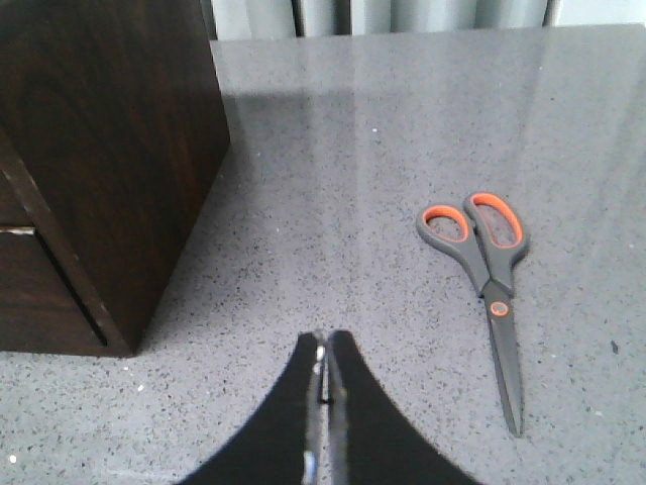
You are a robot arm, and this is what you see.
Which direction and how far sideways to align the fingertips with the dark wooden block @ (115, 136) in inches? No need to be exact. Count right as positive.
-5
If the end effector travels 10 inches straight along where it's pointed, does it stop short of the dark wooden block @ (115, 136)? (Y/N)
N
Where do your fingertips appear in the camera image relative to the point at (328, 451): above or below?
above
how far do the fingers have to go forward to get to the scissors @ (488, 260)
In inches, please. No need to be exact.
9
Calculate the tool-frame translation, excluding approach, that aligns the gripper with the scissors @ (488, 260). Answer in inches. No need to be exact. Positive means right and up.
[5, -3]
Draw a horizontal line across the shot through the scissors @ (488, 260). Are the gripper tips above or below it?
below
